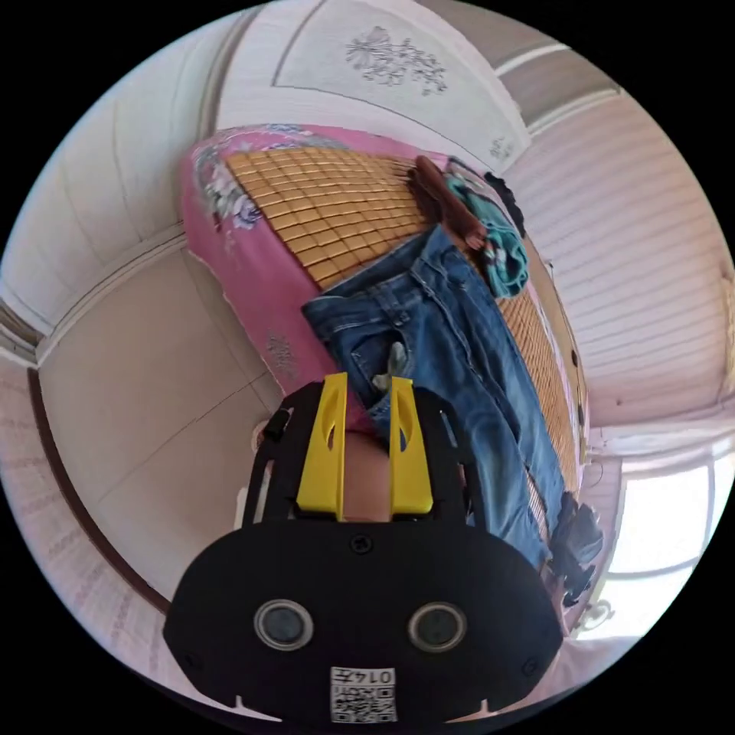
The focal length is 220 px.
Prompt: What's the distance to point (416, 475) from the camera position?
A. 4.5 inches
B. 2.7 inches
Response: B

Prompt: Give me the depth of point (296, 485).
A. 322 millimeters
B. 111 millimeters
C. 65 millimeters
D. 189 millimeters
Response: C

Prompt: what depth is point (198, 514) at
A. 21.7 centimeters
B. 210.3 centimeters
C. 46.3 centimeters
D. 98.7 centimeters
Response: C

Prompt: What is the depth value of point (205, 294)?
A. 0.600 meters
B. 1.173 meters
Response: A

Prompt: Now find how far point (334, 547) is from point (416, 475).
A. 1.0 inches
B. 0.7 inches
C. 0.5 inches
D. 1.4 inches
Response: D

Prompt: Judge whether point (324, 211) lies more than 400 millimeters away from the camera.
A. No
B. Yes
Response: A

